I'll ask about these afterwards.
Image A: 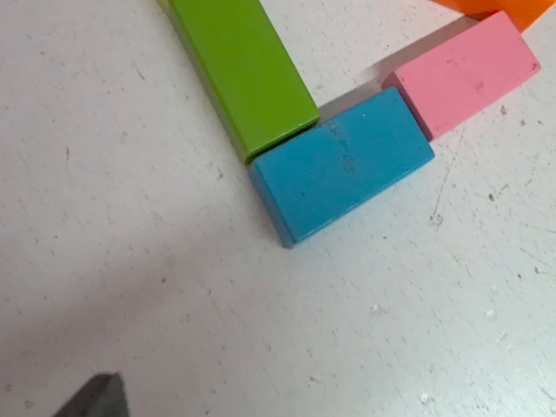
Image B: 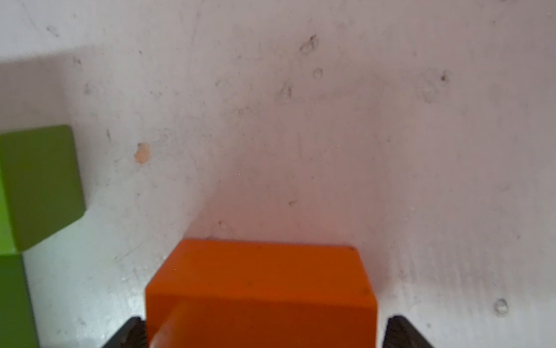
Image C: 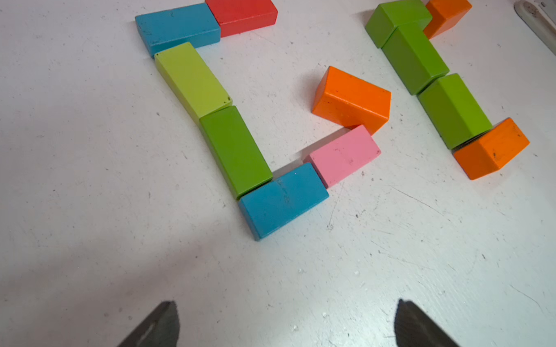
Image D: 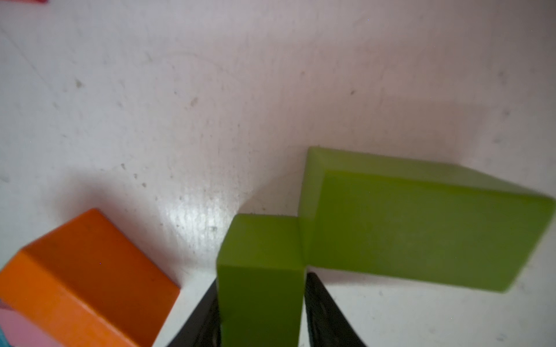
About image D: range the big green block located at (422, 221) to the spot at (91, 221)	13 cm
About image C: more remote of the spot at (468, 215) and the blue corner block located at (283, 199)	The spot at (468, 215)
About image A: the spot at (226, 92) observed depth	19 cm
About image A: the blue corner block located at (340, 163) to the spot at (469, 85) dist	6 cm
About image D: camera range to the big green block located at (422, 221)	5 cm
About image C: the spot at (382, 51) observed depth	29 cm
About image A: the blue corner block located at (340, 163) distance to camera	19 cm
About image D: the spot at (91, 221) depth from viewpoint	9 cm
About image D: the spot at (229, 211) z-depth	9 cm
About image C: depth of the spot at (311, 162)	21 cm
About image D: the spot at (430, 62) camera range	7 cm
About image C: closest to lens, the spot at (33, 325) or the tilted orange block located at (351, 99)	The spot at (33, 325)
